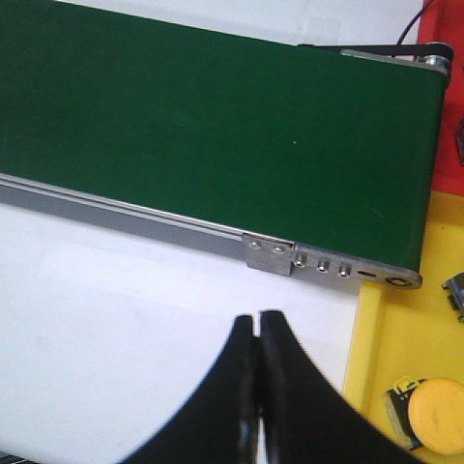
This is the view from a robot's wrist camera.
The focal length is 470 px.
**Question:** Required end-effector translation to the red tray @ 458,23?
**Answer:** Move the gripper 182 mm right, 86 mm up and 381 mm forward.

**Question:** The yellow button @ 444,410 closer than 90 mm to the fingertips? Reply YES or NO.
**Answer:** NO

